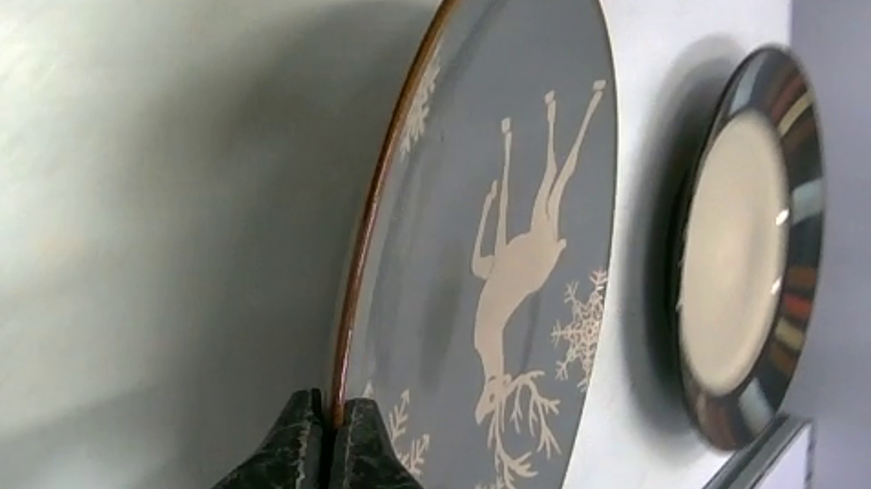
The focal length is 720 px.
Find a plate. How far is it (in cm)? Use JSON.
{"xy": [749, 234], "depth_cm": 42.5}
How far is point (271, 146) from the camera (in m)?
0.191
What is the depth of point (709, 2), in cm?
36.8
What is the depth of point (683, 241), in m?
0.336
